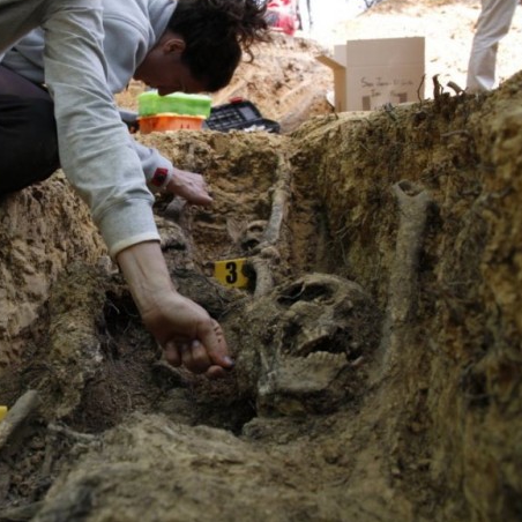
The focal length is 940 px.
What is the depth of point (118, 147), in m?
1.285
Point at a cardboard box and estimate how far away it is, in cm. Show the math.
Pixel: (377, 72)
Opposite edges: (334, 80), (423, 64)
Apparent size = √((423 − 334)² + (80 − 64)²) = 90 px
Physical size ≈ 26.2 cm
Distance = focal length × physical size / apparent size = 940 × 26.2 / 90 = 273.6 cm
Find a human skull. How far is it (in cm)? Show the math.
Pixel: (308, 345)
Opposite edges: (256, 409), (362, 289)
Apparent size = √((362 − 256)² + (409 − 289)²) = 160 px
Physical size ≈ 20.0 cm
Distance = focal length × physical size / apparent size = 940 × 20.0 / 160 = 117.5 cm
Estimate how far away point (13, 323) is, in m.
1.347
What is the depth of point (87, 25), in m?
1.342
